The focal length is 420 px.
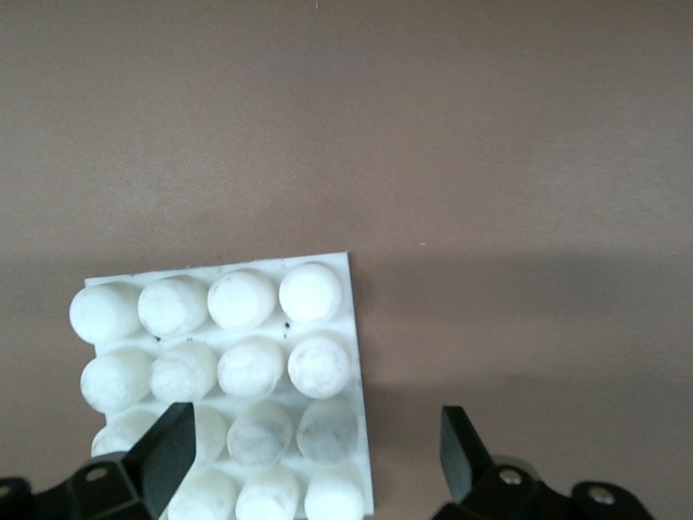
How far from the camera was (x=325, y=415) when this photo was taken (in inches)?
7.21

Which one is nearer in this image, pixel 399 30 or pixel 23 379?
pixel 399 30

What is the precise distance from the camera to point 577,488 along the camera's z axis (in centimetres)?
9.9

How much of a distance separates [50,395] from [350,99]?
0.209 metres

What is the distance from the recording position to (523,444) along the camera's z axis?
19.5cm

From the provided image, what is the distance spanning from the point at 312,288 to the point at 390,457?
94mm

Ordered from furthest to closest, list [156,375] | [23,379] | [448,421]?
[23,379] > [156,375] > [448,421]

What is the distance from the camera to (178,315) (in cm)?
18.1

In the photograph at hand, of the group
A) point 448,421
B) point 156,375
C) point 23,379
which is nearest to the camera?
point 448,421

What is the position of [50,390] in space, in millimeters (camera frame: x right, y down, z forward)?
(-151, 65, 210)

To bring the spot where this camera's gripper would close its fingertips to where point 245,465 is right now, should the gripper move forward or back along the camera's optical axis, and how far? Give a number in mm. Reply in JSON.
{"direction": "forward", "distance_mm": 24}

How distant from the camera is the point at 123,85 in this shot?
0.197 meters

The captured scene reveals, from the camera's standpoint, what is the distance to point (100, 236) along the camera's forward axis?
0.203m

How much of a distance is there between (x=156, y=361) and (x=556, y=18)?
23.3 centimetres

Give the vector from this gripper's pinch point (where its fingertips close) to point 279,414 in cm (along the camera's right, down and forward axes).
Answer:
(-2.1, 1.1, 3.0)

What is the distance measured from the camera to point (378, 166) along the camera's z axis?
192 mm

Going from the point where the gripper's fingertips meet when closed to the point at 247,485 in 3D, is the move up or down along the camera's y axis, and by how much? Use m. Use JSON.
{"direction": "down", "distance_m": 0.045}

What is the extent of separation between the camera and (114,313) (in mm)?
183

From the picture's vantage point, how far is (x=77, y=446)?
21.1cm

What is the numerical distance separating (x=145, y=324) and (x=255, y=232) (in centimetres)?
6.3

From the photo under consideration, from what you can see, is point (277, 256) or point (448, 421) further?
point (277, 256)

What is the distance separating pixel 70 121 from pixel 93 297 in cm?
8.8

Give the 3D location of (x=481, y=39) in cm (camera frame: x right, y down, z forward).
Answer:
(5.9, -9.9, 18.6)

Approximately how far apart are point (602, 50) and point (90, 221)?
250 mm

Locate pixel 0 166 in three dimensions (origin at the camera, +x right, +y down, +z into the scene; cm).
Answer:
(-17.1, -4.7, 20.3)

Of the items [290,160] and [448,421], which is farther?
[290,160]

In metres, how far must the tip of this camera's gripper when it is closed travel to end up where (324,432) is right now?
0.022
